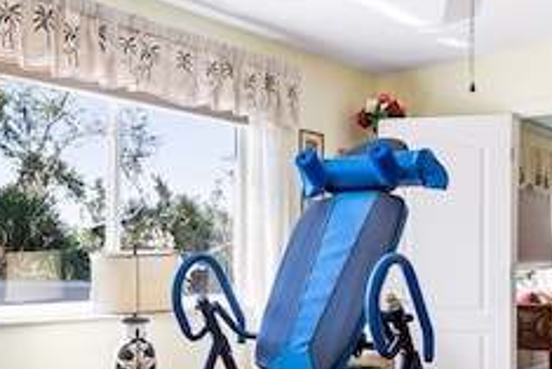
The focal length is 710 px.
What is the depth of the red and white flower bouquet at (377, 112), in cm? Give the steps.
Opposite edges: (356, 122), (401, 101)
True span ≈ 33.1 cm
Span in the image = √((401 − 356)² + (122 − 101)²) = 50 px
Depth = focal length × true span ÷ span in the image = 710 × 33.1 ÷ 50 = 470.0 cm
